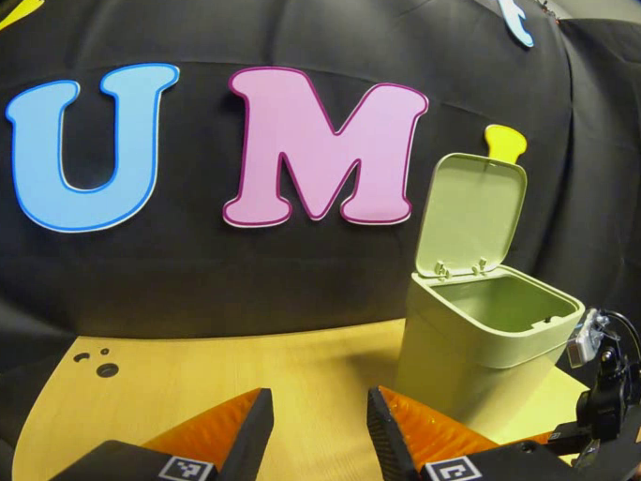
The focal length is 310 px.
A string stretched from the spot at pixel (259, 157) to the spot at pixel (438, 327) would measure 378 mm.
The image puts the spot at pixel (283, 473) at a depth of 297 mm.
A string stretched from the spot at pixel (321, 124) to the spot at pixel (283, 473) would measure 612 mm.
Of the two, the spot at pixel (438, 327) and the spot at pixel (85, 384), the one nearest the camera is the spot at pixel (438, 327).
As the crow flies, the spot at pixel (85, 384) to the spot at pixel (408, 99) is 898 mm.
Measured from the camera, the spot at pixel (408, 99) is 496 mm away.
